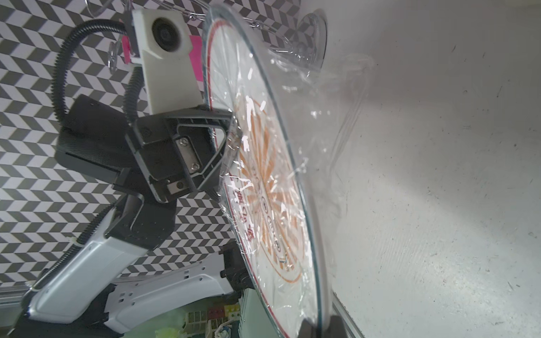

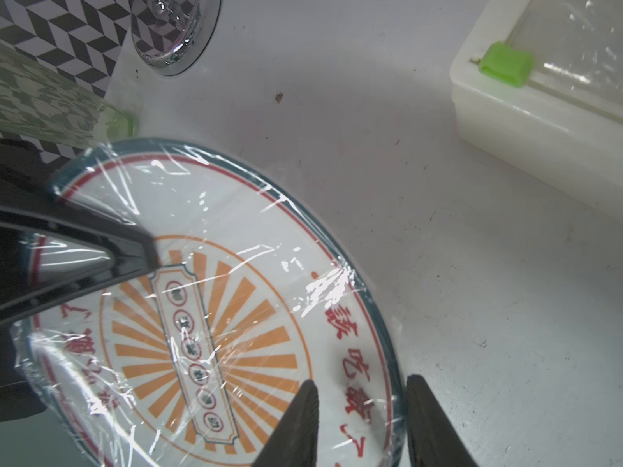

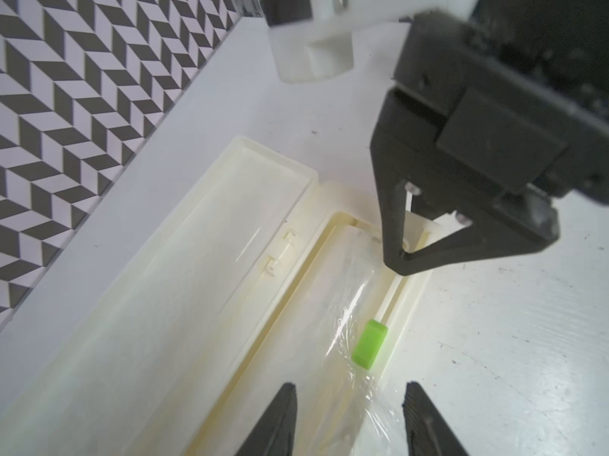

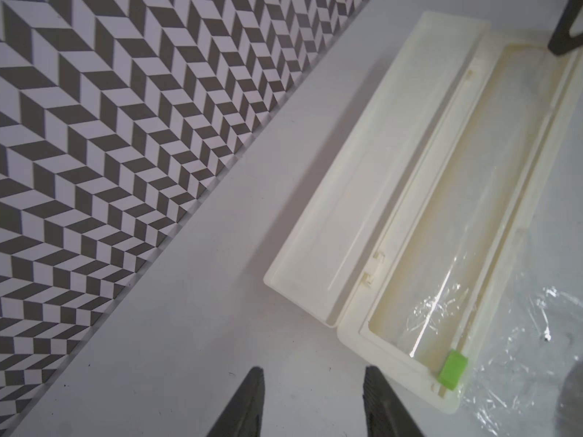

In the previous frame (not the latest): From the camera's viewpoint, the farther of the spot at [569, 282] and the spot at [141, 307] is the spot at [141, 307].
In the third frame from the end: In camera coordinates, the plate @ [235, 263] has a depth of twelve centimetres.
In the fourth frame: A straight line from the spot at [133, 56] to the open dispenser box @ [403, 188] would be thirty-three centimetres long.
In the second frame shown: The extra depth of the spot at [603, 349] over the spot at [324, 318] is five centimetres.
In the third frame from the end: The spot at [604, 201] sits fourteen centimetres from the camera.
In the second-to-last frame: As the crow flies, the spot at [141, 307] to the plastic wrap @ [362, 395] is twenty-two centimetres.
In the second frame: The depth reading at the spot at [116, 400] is sixteen centimetres.
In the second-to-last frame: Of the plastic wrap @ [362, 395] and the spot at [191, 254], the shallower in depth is the plastic wrap @ [362, 395].
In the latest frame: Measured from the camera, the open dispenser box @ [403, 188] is twenty-two centimetres away.
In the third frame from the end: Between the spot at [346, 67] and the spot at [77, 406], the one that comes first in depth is the spot at [77, 406].
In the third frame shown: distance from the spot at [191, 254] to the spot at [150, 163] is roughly sixteen centimetres
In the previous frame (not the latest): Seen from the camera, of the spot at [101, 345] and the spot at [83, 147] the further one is the spot at [83, 147].
